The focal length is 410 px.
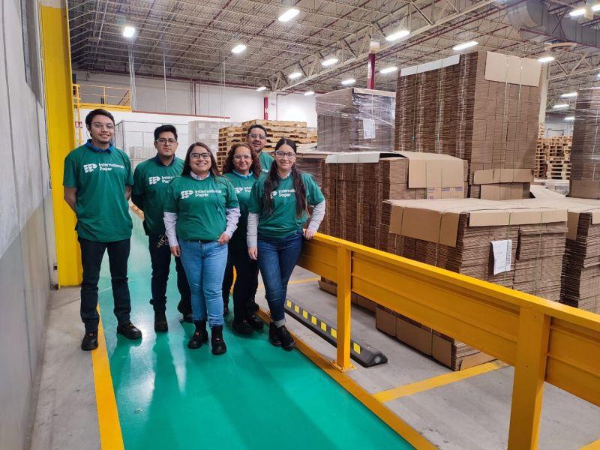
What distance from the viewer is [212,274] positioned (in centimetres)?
361

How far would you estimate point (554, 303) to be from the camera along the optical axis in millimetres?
1846

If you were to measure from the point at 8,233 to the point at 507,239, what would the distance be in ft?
11.8

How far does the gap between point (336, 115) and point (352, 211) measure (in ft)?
7.66

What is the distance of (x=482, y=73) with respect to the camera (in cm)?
439

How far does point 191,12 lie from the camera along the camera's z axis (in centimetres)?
1498

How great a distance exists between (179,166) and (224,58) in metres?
19.1

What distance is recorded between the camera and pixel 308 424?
2.77m

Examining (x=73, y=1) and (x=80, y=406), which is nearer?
(x=80, y=406)

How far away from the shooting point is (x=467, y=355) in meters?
3.57

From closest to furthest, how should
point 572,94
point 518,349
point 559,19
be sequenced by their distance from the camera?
point 518,349 < point 559,19 < point 572,94

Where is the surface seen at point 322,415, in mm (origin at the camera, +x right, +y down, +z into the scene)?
(159, 1317, 2861)

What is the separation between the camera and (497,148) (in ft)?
15.3

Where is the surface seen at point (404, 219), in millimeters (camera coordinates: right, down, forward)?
(977, -53, 3857)

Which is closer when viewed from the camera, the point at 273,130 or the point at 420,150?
the point at 420,150

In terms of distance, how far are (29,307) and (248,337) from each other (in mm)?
1887

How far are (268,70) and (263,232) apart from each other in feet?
73.0

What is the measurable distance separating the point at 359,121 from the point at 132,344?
14.4 feet

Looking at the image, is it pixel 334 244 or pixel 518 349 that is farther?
pixel 334 244

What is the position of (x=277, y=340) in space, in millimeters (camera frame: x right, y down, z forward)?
(-210, 1099, 3918)

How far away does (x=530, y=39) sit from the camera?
15.5 metres

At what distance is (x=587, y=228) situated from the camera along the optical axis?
147 inches

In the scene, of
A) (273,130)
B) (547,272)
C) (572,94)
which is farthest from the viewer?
(572,94)
